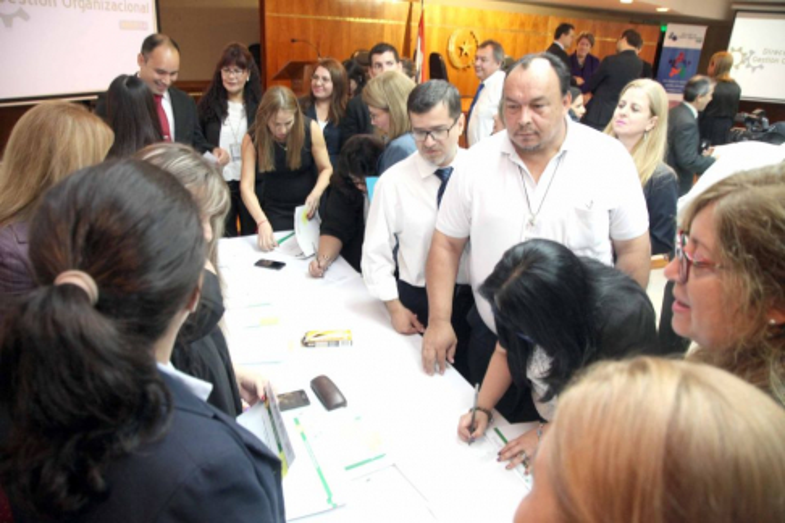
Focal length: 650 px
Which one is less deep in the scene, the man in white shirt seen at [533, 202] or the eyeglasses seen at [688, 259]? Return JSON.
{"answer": "eyeglasses"}
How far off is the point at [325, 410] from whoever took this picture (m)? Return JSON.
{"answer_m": 1.44}
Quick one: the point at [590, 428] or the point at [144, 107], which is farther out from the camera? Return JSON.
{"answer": "point at [144, 107]"}
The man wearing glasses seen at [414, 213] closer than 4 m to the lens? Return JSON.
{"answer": true}
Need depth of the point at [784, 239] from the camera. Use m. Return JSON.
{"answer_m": 0.96}
